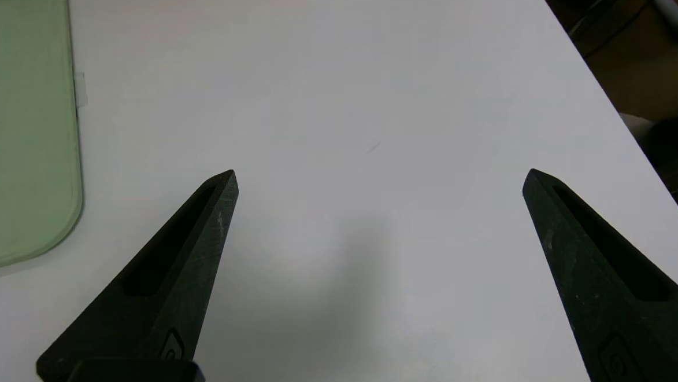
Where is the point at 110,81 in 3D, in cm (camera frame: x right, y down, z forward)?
(-16.9, -8.0, 28.0)

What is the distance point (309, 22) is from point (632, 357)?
0.307 m

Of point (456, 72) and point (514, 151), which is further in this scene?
point (456, 72)

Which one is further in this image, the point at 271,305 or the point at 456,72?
the point at 456,72

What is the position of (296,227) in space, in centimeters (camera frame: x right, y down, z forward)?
(-2.8, 2.4, 24.6)

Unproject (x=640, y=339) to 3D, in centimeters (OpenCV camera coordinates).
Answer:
(5.5, 2.7, 6.6)

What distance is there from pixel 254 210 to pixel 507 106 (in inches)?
8.16

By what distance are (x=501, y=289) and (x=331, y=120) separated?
16.5cm

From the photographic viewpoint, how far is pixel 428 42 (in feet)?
1.016

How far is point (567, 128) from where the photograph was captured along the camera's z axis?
0.938ft

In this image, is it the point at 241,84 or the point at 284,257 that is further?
the point at 241,84

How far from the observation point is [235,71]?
0.289 m

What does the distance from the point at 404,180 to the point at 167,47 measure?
0.209 m

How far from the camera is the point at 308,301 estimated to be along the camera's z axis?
0.229m

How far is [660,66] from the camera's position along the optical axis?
1.334 meters

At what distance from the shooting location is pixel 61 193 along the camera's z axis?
245 millimetres

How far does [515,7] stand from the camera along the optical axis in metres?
0.330

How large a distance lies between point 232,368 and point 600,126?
0.316m

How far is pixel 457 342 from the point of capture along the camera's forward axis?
22.4 cm

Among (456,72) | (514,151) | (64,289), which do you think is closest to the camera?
(64,289)

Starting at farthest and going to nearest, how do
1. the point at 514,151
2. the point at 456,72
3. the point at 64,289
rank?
the point at 456,72 > the point at 514,151 > the point at 64,289

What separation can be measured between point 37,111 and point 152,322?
10.95 inches

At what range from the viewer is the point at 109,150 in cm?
25.9
